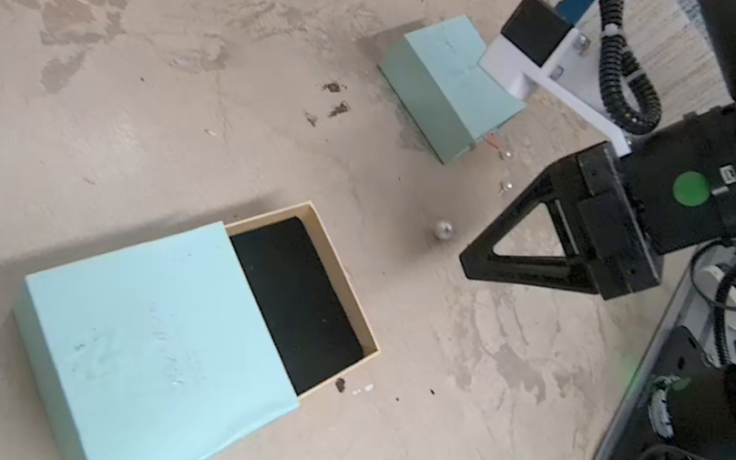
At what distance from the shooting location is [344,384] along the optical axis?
13.28 inches

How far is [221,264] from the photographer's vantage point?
0.920 feet

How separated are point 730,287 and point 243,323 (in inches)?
21.13

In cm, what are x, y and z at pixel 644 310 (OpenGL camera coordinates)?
(24.3, -6.5, -54.0)

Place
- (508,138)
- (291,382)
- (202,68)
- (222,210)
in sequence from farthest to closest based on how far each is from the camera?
(508,138) > (202,68) > (222,210) > (291,382)

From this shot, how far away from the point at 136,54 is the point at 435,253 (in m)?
0.223

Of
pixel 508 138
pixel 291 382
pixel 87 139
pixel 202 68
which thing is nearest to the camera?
pixel 291 382

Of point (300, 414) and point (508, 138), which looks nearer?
point (300, 414)

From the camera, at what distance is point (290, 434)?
31.1 centimetres

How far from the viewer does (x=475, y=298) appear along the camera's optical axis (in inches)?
16.78

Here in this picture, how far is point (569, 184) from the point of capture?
11.96 inches

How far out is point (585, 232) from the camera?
11.88 inches

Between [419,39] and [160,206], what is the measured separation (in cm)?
23.3

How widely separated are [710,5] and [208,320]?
239mm

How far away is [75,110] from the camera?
0.316 m

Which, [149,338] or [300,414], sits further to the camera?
[300,414]

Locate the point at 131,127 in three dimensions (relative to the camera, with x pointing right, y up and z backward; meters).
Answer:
(-0.128, 0.053, -0.331)

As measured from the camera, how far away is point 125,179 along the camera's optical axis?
316 mm

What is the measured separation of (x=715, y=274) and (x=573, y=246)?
39.9cm

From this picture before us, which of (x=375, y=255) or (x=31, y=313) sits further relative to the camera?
(x=375, y=255)

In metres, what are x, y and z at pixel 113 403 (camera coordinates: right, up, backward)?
(-0.097, -0.061, -0.236)

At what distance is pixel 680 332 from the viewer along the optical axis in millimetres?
552
